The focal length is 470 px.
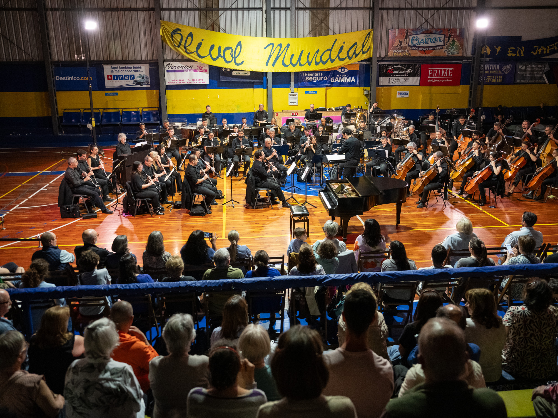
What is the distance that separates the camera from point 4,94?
21.3 metres

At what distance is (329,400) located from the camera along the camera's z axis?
2.19 meters

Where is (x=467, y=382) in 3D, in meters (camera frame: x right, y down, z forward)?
(0.94, 0.87, 2.36)

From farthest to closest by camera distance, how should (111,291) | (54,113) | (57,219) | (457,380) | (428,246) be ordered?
(54,113), (57,219), (428,246), (111,291), (457,380)

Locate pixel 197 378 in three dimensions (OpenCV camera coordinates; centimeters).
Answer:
(-51, 107, 297)

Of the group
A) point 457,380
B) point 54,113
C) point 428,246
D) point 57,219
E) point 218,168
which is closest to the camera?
point 457,380

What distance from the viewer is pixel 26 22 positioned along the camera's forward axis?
2059 centimetres

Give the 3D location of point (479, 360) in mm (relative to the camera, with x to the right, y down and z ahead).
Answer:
(1465, 1108, 3467)

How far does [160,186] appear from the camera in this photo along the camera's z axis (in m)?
11.8

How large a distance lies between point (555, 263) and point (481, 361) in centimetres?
126

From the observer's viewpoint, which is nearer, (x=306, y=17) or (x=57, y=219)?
(x=57, y=219)

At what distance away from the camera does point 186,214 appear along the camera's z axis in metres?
11.3

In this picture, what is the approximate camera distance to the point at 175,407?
9.82ft

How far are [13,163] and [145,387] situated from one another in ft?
55.7

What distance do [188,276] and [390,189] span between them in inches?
210

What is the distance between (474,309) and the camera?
362cm

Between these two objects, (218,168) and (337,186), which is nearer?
(337,186)

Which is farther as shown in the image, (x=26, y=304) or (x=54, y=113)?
(x=54, y=113)

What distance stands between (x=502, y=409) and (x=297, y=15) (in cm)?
2194

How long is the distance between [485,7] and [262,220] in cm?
1787

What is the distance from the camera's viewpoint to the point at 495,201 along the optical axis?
453 inches

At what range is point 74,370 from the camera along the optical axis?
2.86m

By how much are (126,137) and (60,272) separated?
1768 cm
